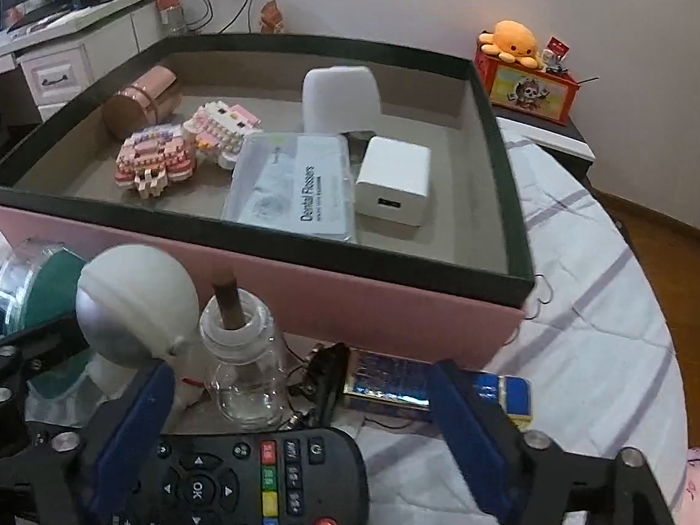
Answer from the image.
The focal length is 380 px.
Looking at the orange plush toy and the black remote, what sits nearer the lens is the black remote.
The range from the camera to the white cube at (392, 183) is 19cm.
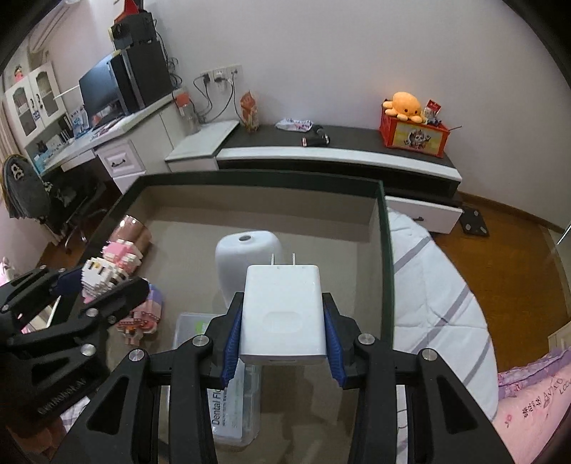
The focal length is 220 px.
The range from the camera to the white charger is 10cm.
